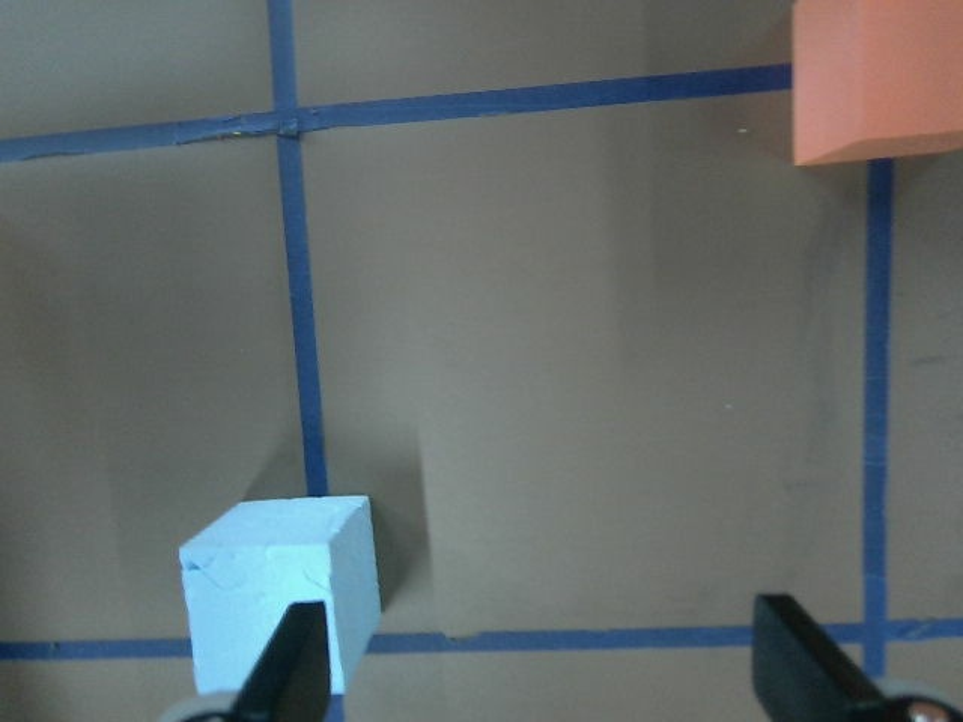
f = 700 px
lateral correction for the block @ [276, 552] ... left
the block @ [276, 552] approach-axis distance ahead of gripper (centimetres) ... 9.6
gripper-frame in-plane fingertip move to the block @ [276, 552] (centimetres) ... left 9.0; down 2.3
